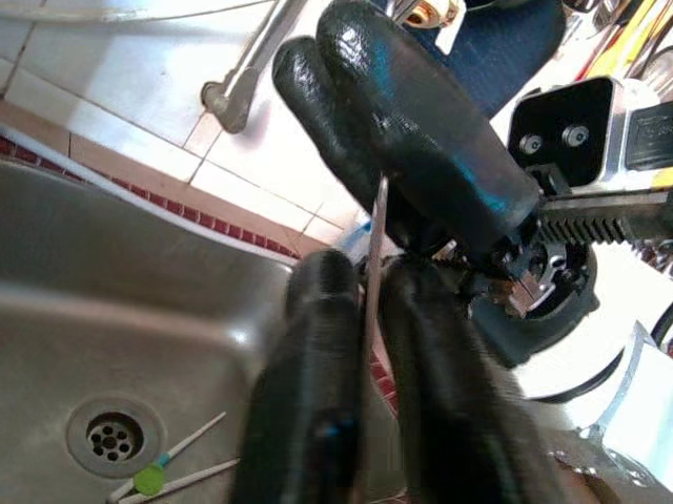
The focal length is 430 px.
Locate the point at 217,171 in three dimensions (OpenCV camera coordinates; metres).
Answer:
(-0.151, -0.101, 0.526)

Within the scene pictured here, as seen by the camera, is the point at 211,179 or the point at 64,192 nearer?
the point at 64,192

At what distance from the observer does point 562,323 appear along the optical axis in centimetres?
12.9

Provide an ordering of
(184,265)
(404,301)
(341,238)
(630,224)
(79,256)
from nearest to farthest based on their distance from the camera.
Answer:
(404,301) → (630,224) → (79,256) → (184,265) → (341,238)

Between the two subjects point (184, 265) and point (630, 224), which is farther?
point (184, 265)

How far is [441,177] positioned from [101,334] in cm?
46.4

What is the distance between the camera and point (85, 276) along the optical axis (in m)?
0.431

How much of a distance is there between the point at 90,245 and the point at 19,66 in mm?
168

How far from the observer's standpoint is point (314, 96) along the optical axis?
0.336ft

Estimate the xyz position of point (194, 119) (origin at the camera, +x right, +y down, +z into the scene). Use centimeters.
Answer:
(-16.3, -15.0, 47.4)

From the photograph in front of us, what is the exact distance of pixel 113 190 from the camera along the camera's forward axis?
394 mm

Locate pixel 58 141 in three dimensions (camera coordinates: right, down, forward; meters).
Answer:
(-0.263, -0.105, 0.394)

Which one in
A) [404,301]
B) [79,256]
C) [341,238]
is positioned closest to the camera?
[404,301]

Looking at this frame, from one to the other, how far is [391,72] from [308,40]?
3.0 centimetres

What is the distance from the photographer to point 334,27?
80mm

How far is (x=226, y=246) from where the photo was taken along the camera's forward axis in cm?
47.8

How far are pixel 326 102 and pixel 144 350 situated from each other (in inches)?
17.82

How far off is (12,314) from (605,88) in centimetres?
48.4

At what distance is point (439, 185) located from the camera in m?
0.092

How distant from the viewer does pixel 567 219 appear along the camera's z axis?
10.9 centimetres

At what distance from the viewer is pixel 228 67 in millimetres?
456

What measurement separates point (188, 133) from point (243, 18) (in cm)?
13.8

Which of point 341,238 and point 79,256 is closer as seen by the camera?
point 79,256
